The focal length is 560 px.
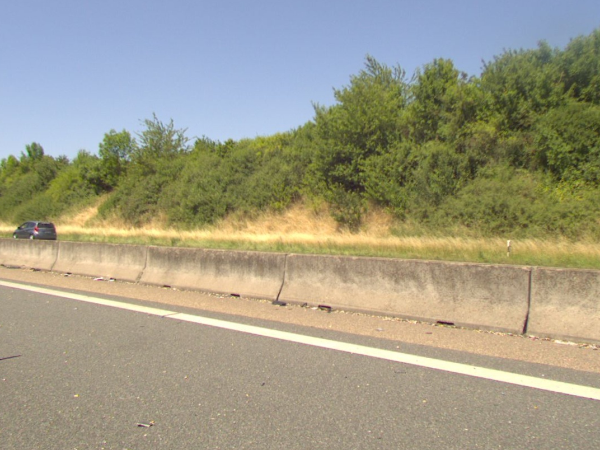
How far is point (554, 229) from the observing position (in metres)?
26.4

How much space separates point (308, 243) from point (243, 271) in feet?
71.9

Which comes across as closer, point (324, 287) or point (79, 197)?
point (324, 287)

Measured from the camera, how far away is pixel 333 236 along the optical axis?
34203 mm

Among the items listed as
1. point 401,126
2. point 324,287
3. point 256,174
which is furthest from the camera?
point 256,174

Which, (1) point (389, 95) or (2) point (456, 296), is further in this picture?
(1) point (389, 95)

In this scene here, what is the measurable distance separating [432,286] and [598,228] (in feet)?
68.6

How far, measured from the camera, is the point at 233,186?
141 ft

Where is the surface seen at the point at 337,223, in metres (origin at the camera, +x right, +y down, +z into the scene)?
(2.27, -0.13, 34.66)

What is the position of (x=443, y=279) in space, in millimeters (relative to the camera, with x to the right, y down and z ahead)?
(1923, 705, 7636)

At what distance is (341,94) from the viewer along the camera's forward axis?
37.0 metres

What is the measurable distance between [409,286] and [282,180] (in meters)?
32.9

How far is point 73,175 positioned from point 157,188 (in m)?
19.2

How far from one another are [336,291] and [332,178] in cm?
3004

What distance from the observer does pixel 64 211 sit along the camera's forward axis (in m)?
58.6

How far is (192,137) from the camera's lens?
55170 mm

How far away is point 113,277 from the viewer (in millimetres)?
12419

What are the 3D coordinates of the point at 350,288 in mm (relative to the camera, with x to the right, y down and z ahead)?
(748, 926, 8478)

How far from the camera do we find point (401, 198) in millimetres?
32191

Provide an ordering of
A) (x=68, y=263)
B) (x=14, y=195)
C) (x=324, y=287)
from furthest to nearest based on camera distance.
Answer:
(x=14, y=195) → (x=68, y=263) → (x=324, y=287)

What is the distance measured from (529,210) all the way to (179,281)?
21.1 m

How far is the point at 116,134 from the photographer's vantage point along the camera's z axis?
2321 inches

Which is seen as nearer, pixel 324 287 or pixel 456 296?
pixel 456 296
